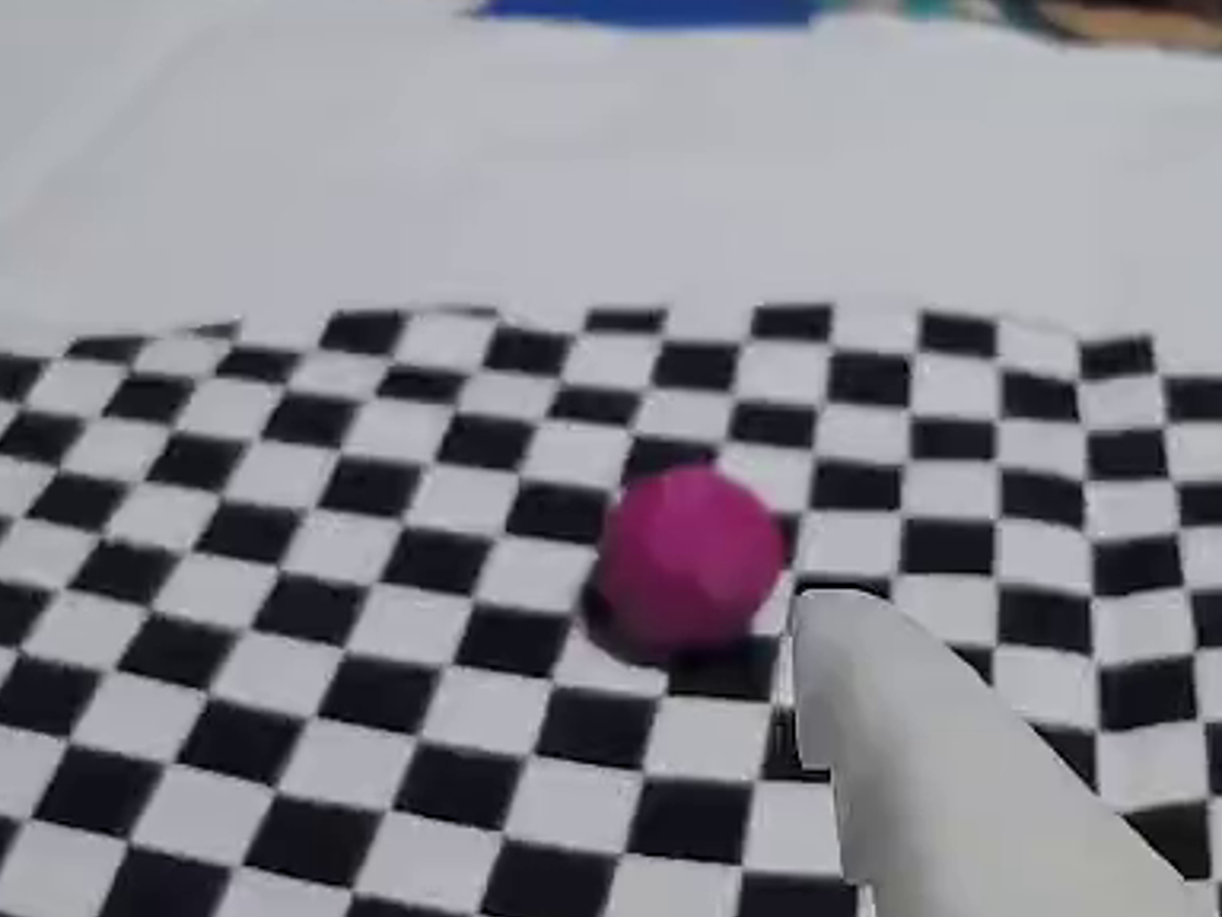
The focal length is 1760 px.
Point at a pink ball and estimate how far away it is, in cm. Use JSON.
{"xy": [688, 549], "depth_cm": 30.8}
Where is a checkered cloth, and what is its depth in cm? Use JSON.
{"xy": [300, 816], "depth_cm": 28.3}
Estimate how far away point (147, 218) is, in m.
0.470
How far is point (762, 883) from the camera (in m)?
0.274
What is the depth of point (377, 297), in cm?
43.3
